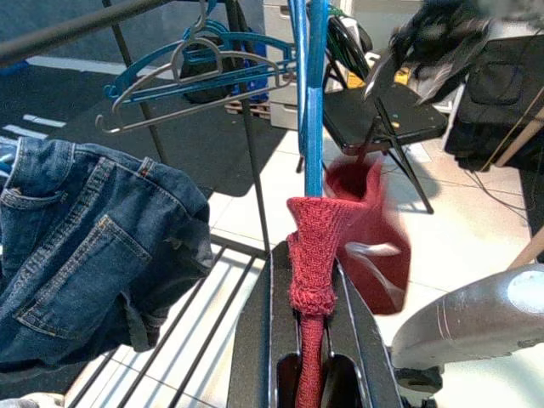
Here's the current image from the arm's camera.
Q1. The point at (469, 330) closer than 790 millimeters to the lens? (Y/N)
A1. Y.

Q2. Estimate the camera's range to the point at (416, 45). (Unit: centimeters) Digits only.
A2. 29.1

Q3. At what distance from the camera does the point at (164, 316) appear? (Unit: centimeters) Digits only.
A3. 41.1

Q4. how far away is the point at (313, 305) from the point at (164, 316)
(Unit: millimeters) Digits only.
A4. 383

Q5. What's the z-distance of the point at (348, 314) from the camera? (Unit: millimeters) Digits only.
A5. 75

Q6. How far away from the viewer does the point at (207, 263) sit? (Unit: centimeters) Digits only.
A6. 36.7

